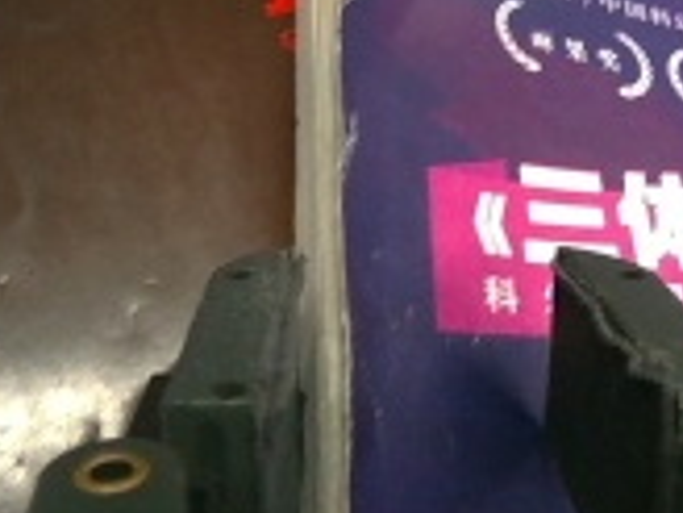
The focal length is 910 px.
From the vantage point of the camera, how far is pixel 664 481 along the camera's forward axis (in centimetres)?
6.9

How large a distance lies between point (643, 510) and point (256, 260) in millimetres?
44

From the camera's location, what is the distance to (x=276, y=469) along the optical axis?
0.233ft

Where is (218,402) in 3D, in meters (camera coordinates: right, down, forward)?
(-0.009, 0.011, 0.066)

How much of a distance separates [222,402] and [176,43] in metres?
0.078

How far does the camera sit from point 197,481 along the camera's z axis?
6.7 centimetres

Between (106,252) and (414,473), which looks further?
(106,252)

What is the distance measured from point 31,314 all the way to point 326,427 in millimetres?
41

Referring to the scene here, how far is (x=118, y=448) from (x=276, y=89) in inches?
2.99

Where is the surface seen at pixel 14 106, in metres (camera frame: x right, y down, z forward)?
(-0.042, -0.019, 0.117)

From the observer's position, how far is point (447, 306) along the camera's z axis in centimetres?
9.9

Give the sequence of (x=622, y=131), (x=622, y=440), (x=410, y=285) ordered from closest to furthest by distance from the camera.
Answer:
(x=622, y=440) → (x=410, y=285) → (x=622, y=131)

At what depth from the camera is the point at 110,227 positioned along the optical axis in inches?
4.48

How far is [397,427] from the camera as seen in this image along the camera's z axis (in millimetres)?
90

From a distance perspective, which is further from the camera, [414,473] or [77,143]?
[77,143]

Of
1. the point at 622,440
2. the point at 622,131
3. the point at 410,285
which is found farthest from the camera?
the point at 622,131

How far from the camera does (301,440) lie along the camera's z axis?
0.267 ft

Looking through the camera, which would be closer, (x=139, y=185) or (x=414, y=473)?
(x=414, y=473)

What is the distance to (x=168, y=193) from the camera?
0.119 meters

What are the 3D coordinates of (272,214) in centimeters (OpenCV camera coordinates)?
(-0.9, -0.6, 12.3)

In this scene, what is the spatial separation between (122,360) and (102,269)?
0.012 meters

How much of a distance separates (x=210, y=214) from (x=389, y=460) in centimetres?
4.6

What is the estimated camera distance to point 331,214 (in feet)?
0.324
